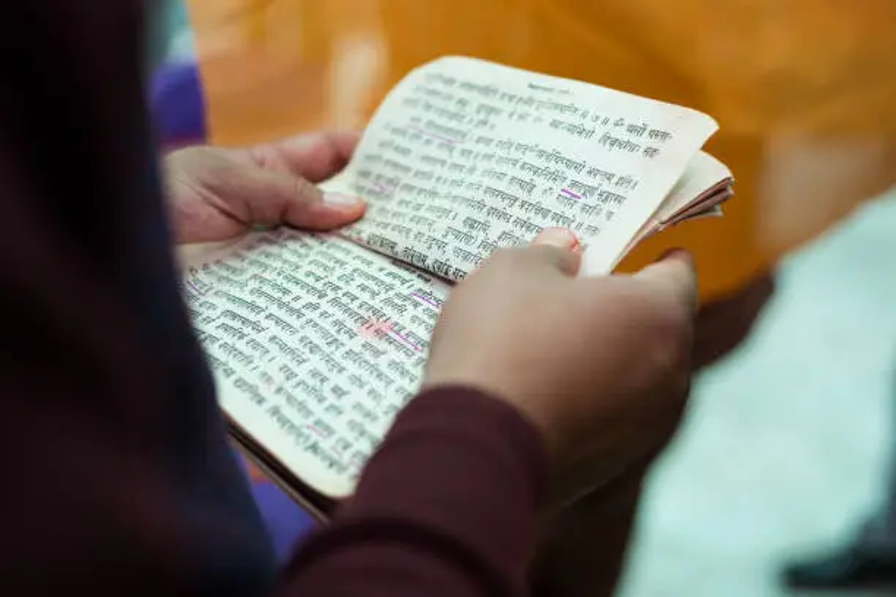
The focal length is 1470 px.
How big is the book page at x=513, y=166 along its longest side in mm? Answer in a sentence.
Based on the photo, the length of the book page at x=513, y=166 is estimated at 141 millimetres.

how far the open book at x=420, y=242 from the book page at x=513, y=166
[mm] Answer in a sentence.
In the real scene, the open book at x=420, y=242 and the book page at x=513, y=166 are separated by 44 millimetres, point to point.

